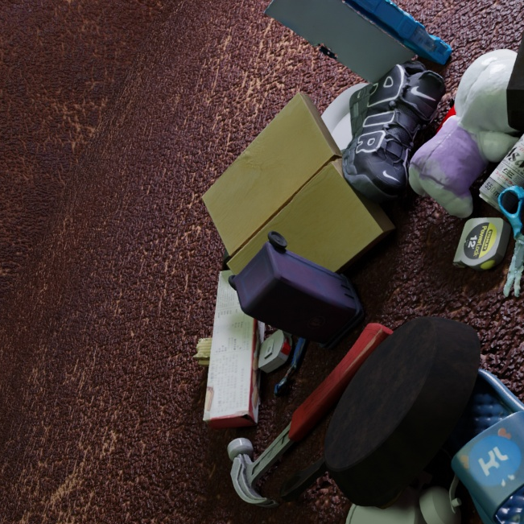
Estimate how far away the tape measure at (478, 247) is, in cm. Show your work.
Edge pixels: (457, 244), (508, 244)
True span across the view ~ 5.9 cm
Span in pixels = 508 - 457 = 51 px
Focal length ~ 740 px
Distance = focal length * true span / span in pixels = 740 * 5.9 / 51 = 85.6 cm
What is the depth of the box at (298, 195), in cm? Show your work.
Edge pixels: (257, 135), (344, 267)
True span across the view ~ 23.6 cm
Span in pixels = sqrt((344 - 257)**2 + (267 - 135)**2) = 158 px
Distance = focal length * true span / span in pixels = 740 * 23.6 / 158 = 110.5 cm
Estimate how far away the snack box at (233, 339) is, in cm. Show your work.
Edge pixels: (230, 271), (216, 427)
True span across the view ~ 24.7 cm
Span in pixels = sqrt((230 - 216)**2 + (427 - 271)**2) = 157 px
Distance = focal length * true span / span in pixels = 740 * 24.7 / 157 = 116.4 cm
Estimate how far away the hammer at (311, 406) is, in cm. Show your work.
Edge pixels: (370, 323), (250, 504)
True span across the view ~ 28.8 cm
Span in pixels = sqrt((370 - 250)**2 + (504 - 323)**2) = 217 px
Distance = focal length * true span / span in pixels = 740 * 28.8 / 217 = 98.2 cm
